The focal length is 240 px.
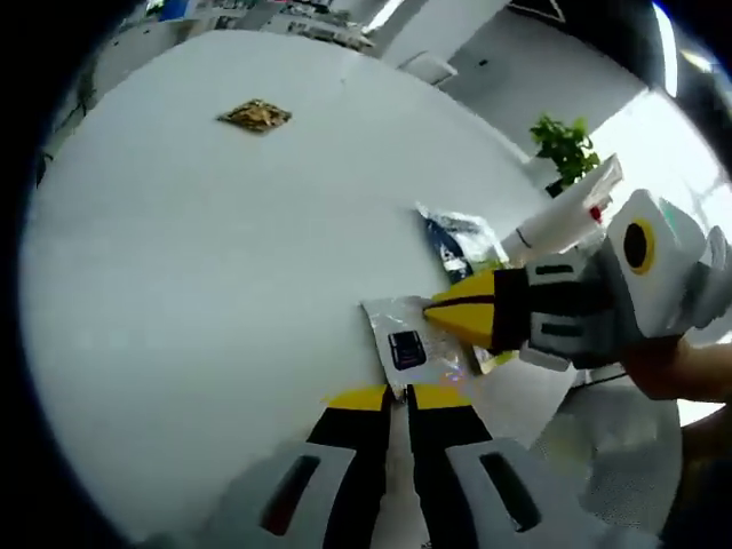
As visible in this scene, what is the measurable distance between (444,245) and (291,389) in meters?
0.165

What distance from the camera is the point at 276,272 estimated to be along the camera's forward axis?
4.85 inches

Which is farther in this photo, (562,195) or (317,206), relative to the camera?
(562,195)

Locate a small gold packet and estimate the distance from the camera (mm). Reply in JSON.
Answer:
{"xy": [254, 116], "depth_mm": 170}

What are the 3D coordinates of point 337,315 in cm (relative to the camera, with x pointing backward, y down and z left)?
(-13.1, 1.9, 2.9)

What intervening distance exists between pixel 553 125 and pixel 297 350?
3.770ft

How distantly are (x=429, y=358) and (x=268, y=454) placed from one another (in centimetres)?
10.9

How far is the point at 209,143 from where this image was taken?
0.434ft

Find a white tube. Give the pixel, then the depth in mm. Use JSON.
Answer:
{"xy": [567, 214], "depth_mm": 200}

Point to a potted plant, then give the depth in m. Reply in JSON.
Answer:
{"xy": [559, 146], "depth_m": 0.663}

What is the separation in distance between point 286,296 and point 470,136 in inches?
25.20

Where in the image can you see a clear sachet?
(406,347)

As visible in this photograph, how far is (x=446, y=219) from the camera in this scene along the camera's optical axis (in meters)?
0.234

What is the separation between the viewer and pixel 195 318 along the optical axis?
0.088 metres

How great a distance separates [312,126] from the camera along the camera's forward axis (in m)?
0.206

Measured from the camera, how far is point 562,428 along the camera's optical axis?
18.1 centimetres

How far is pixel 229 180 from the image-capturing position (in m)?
0.131

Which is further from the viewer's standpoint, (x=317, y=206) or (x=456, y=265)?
(x=456, y=265)

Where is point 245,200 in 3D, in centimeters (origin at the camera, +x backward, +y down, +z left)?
(-13.1, -5.2, 9.4)

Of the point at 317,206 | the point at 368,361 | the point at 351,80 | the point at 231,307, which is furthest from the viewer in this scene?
the point at 351,80

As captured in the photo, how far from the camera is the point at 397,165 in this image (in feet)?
0.800
